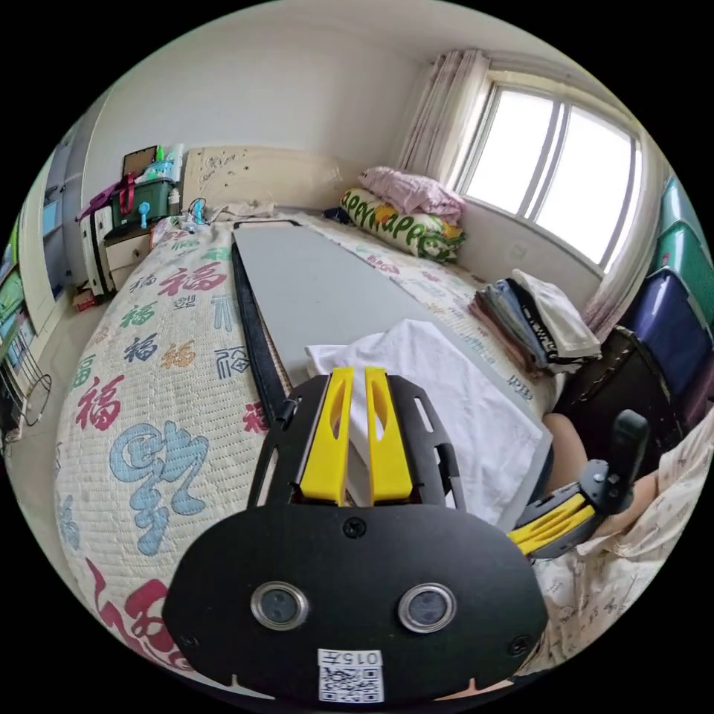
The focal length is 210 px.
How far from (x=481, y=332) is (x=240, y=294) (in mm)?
1375

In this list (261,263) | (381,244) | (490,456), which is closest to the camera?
(490,456)

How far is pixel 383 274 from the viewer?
1.402 metres

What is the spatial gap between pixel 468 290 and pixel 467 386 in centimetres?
164.7

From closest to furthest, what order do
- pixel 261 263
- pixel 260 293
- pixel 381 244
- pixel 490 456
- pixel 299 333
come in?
pixel 490 456, pixel 299 333, pixel 260 293, pixel 261 263, pixel 381 244

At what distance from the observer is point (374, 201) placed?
2.449 meters

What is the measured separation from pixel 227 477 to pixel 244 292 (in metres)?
0.767

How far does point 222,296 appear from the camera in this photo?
802mm

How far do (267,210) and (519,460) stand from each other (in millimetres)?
3499

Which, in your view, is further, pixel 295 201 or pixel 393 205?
pixel 295 201

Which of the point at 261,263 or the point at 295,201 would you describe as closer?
the point at 261,263

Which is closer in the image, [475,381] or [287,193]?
[475,381]

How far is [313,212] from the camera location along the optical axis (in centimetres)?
298.4

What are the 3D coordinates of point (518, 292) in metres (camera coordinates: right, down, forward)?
(1.104, -0.501, 1.149)

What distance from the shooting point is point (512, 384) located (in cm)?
89.7

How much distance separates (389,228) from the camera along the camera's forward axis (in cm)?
227.8

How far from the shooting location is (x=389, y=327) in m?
0.864

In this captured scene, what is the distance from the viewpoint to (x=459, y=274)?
240.4 centimetres

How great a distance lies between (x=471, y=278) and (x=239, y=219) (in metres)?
3.094

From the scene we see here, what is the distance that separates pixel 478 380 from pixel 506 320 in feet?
2.659

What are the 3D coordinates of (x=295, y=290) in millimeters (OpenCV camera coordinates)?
(-295, -348, 915)

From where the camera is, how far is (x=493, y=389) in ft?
2.379

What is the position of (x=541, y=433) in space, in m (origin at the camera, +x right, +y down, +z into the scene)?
(0.742, 0.275, 0.630)
